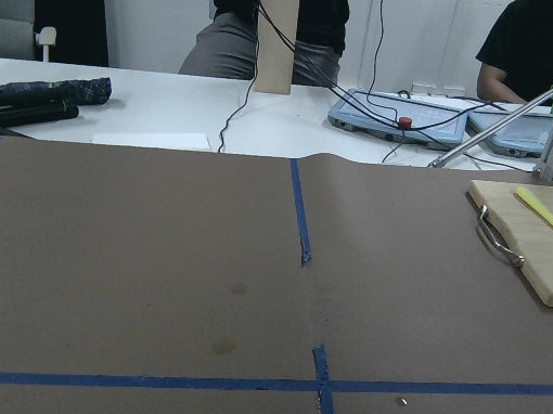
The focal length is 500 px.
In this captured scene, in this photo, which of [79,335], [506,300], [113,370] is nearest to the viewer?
[113,370]

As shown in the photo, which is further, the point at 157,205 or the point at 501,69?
the point at 501,69

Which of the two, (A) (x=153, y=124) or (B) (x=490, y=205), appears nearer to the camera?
(B) (x=490, y=205)

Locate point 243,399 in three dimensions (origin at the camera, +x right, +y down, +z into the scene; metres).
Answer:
(-0.024, 0.139, 0.368)

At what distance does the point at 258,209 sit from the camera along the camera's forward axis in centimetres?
59.4

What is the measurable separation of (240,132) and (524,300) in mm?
692

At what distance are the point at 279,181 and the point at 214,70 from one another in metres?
0.893

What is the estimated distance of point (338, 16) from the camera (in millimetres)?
1604

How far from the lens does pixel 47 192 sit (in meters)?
0.588

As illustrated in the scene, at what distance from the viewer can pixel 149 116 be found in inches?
42.52

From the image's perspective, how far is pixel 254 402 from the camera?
366mm

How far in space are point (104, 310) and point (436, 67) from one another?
98.81 inches

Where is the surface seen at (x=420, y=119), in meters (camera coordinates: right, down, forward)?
(0.325, -0.197, 1.127)

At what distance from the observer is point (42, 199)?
573 millimetres

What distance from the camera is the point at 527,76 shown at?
5.673 ft

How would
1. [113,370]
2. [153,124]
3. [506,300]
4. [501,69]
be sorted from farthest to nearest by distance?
1. [501,69]
2. [153,124]
3. [506,300]
4. [113,370]

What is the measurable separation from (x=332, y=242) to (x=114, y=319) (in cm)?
23.8

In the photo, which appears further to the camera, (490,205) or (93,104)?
(93,104)

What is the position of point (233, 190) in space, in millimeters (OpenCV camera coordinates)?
(-53, -21, 630)

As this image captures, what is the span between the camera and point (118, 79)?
1.272 metres

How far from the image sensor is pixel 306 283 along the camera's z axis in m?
0.486

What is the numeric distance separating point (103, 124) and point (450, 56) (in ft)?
6.817

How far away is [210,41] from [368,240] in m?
1.145
